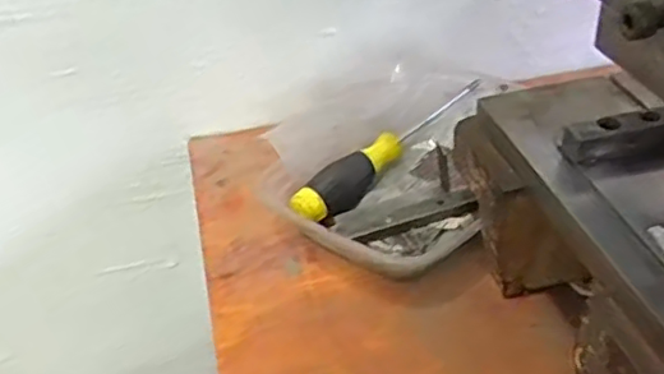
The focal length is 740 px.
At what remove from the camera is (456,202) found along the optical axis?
0.47m

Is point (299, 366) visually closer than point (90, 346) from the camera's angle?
Yes

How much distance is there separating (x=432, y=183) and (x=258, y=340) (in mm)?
159

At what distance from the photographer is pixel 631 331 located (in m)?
0.30

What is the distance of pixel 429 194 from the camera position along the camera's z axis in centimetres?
48.5

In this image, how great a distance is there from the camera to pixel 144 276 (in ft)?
2.33

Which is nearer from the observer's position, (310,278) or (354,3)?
(310,278)

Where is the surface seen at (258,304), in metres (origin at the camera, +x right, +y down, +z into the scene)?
(-0.045, 0.072, 0.444)

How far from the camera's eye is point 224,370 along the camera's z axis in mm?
405

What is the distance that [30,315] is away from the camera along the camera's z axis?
27.79 inches

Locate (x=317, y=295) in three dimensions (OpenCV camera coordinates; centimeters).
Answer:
(-0.9, 6.7, 44.7)

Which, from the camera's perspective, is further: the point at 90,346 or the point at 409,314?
the point at 90,346

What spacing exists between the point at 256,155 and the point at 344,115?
8.8cm

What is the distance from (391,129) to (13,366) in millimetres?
465

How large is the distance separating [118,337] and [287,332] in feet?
1.27

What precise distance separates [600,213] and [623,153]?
0.147ft

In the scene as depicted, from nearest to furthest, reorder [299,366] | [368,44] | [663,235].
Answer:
[663,235] < [299,366] < [368,44]

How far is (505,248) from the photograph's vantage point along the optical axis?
40.7 centimetres

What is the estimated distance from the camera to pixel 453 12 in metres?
0.66

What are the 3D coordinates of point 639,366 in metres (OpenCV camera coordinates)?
(0.122, 0.071, 0.287)

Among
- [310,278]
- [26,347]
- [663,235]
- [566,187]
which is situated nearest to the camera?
[663,235]

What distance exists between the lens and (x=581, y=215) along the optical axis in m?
0.34

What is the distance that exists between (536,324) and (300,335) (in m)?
0.14
